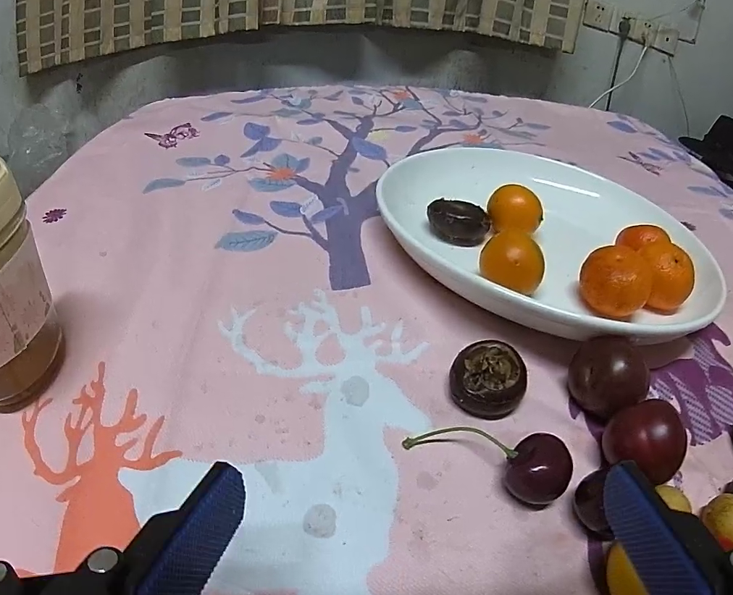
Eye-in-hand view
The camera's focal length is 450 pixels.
How far away from the viewer does the point at (306, 572) sit (cm)? Seen from the camera, the point at (306, 572) lies at a depth of 13.4 cm.
how far away is the point at (532, 46) from the point at (306, 572)
Use cm. The 3D distance between the point at (306, 572) and the point at (532, 46) comes to 125.4 cm.
How far is the point at (54, 257) from me, looking through this camera (cm)? By my estimate, the point at (54, 257) is 28.0 cm from the camera.
Quick check: how far is the point at (600, 396) from the point at (91, 76) (cm)? The distance separating the point at (600, 396) and the point at (91, 76) is roughly 132.4 cm.
The point at (91, 76) is less than 230 cm from camera, true? yes
How far back from the lens is the point at (600, 396) (cm)? From the lens, the point at (600, 396) is about 17.9 cm away.
Does the camera see the point at (532, 46) from a shorter distance than the point at (311, 428)? no
How much is the distance from the point at (340, 436) to the point at (54, 257) (cm)? The segment joining the point at (340, 436) and the point at (54, 257) has a length of 26.6 cm.
